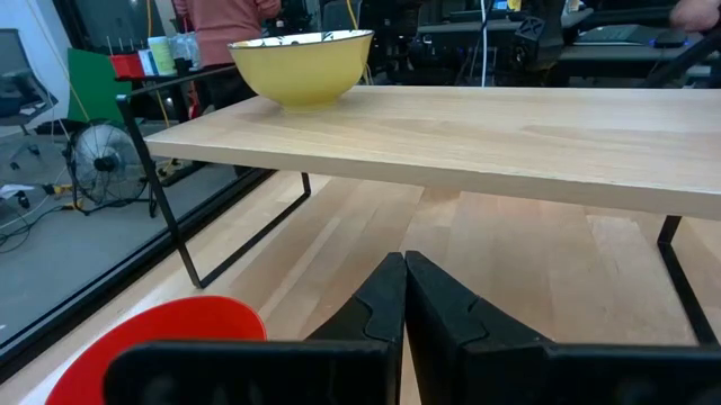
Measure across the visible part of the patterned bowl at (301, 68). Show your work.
True size ≈ 9.7 cm
Edge pixels: (245, 78), (364, 67)
Size in the image = √((364 − 245)² + (78 − 67)²) = 120 px
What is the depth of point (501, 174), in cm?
17.4
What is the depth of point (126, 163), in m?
2.584
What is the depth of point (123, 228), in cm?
230.7
